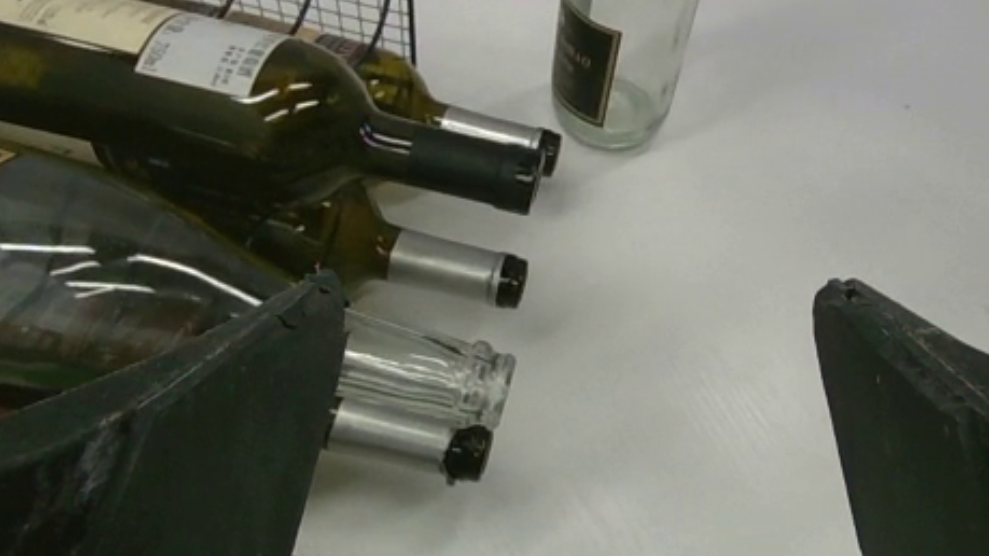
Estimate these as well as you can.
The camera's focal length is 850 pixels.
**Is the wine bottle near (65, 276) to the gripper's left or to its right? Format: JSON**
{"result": "left"}

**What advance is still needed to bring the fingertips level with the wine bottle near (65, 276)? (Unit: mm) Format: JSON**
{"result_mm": 77}

